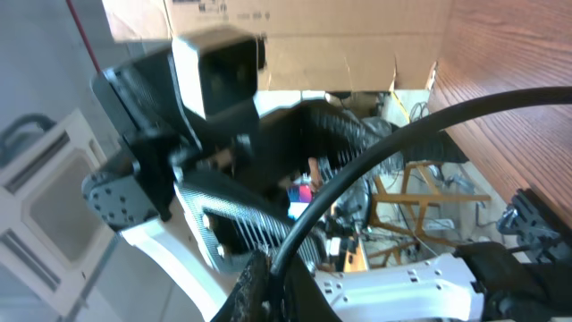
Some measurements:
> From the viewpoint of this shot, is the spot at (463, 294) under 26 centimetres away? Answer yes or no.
no
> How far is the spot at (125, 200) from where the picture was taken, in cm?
24.8 centimetres
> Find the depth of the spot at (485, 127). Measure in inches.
21.7 inches
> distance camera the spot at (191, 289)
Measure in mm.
318 millimetres
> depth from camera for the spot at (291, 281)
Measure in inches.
2.9 inches
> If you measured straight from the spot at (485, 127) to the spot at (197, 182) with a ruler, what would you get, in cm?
59.5 centimetres
